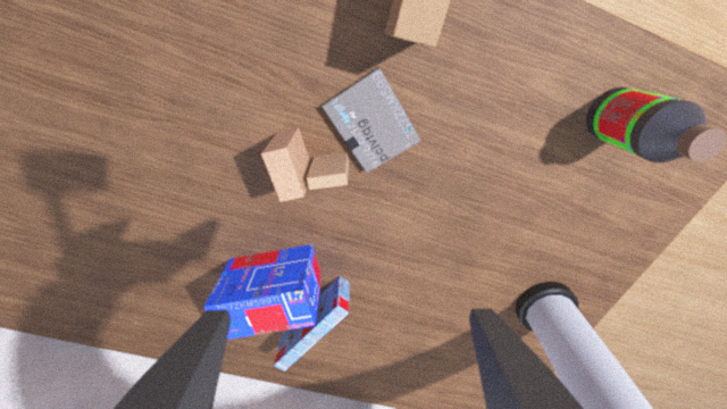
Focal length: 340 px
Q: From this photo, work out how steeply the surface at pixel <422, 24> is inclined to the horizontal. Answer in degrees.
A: 0
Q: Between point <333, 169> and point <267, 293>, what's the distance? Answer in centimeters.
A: 16.7
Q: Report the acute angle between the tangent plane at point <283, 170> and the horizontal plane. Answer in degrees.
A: 0
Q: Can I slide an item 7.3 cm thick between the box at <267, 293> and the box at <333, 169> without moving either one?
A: Yes.
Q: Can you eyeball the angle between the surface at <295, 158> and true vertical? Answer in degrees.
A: 1
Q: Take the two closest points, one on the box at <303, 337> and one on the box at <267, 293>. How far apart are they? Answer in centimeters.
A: 2.1
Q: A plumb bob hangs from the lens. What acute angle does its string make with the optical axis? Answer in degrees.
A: 27
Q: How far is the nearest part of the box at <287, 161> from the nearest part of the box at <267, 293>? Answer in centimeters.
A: 10.8
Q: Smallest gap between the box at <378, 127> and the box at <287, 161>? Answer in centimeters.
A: 3.9
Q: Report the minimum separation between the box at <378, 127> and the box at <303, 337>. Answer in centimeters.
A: 17.4
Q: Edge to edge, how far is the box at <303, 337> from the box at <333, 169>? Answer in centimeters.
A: 17.5
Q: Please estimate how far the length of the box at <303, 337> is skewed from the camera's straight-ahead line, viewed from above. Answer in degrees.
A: 43
